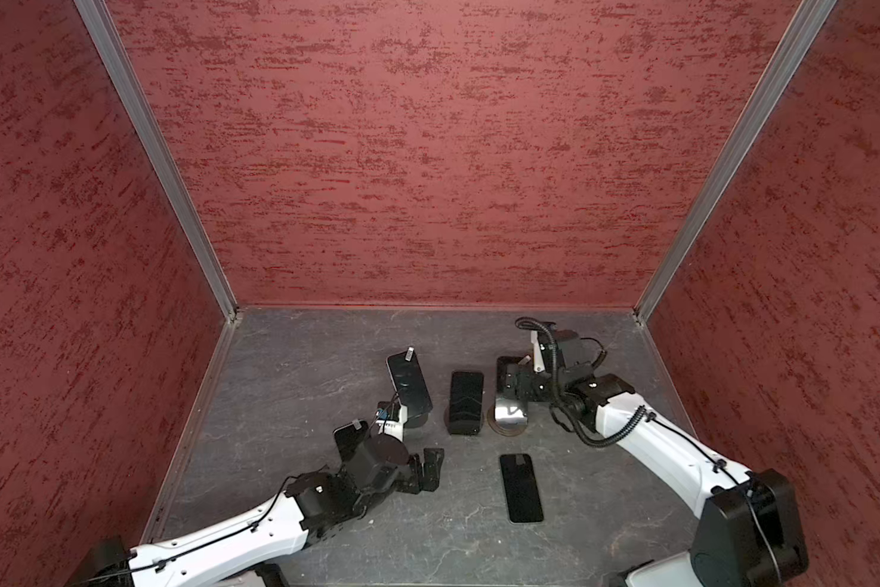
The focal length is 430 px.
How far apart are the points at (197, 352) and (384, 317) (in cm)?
49.2
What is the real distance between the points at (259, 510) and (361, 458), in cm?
13.8
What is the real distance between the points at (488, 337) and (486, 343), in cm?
2.4
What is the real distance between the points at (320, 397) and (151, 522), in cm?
43.2
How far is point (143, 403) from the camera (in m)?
0.885
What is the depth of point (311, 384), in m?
1.074
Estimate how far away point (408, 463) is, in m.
0.685
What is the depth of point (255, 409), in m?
1.029
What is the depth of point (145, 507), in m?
0.908
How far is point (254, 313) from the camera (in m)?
1.228
